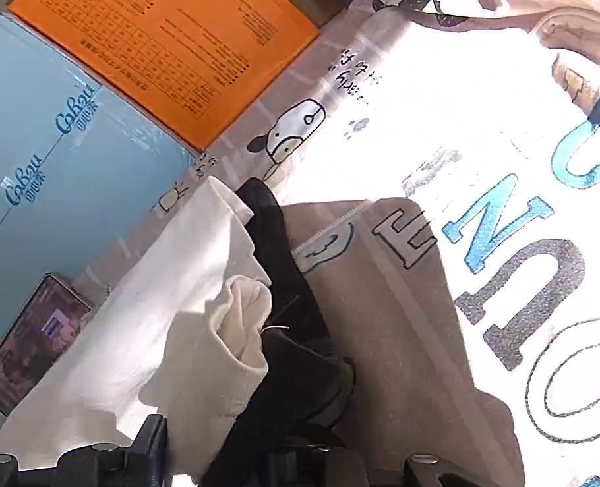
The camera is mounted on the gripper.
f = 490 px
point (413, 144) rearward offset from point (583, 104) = 3.1 inches
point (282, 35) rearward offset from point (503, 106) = 12.4 inches
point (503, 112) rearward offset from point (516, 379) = 2.9 inches
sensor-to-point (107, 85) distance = 17.8 inches
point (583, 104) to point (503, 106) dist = 1.7 inches
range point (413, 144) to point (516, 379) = 5.5 inches
